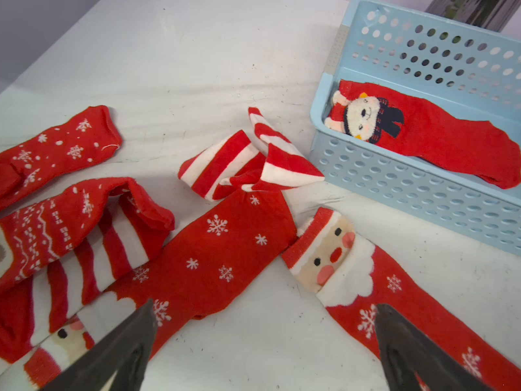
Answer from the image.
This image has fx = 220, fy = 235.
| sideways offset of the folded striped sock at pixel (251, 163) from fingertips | 18 mm to the left |
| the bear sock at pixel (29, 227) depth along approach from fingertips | 99 mm |
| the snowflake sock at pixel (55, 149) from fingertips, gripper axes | 235 mm to the left, then 19 mm up, then 174 mm forward |
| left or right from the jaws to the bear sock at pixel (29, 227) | left |
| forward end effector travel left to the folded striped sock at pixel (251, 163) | 168 mm |
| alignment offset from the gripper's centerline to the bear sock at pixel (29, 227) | 214 mm to the left, then 27 mm down |
